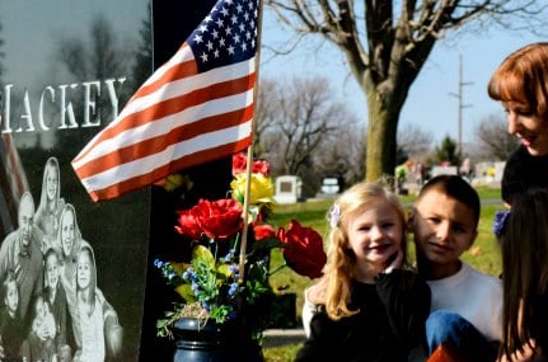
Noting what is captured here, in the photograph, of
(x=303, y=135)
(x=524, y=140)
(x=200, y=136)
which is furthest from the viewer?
(x=303, y=135)

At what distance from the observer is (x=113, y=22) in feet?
16.6

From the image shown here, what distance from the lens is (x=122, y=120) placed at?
178 inches

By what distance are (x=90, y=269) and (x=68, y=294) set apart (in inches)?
8.5

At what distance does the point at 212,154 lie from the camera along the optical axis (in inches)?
180

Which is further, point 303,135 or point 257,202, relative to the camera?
point 303,135

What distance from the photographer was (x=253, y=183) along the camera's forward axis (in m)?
4.76

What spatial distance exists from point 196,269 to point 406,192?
140ft

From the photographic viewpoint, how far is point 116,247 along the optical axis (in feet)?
16.2

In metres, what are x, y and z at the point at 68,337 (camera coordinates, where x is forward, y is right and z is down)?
(5.25, -0.83, 0.63)

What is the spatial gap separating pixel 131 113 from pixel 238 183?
1.55ft

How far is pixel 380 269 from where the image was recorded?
527 cm

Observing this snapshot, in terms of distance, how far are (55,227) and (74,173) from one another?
0.26m

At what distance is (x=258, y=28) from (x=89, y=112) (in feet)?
3.29

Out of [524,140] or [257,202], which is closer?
[257,202]

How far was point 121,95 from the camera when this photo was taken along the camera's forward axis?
4989 mm

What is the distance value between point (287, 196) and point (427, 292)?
170ft

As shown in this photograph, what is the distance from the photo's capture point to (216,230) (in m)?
4.52

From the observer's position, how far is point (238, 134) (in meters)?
4.57

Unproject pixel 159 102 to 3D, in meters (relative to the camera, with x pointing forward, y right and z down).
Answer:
(4.50, -0.39, -0.27)

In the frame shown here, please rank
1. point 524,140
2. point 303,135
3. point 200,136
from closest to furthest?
1. point 200,136
2. point 524,140
3. point 303,135

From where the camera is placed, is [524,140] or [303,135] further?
[303,135]

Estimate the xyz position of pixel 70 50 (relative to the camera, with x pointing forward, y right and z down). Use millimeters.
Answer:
(5316, -817, -526)
